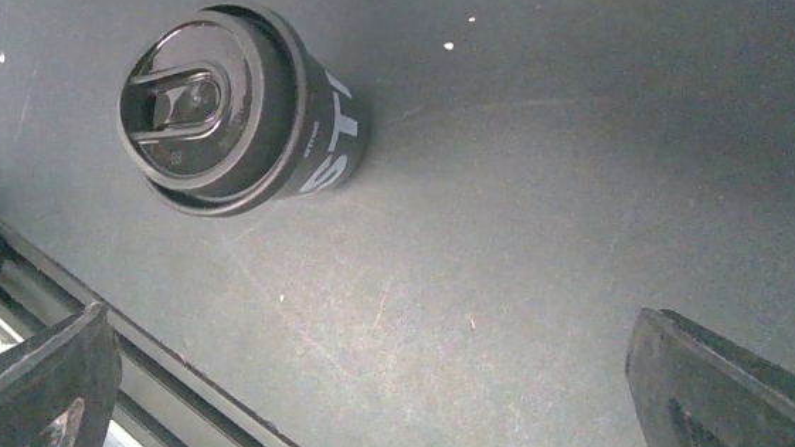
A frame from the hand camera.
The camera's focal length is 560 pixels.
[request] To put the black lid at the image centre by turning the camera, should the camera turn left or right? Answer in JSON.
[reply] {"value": "left"}
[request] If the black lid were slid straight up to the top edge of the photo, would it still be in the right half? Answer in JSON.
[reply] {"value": "no"}
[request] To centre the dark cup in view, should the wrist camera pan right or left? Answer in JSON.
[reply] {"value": "left"}
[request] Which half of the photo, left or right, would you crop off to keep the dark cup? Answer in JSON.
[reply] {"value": "right"}
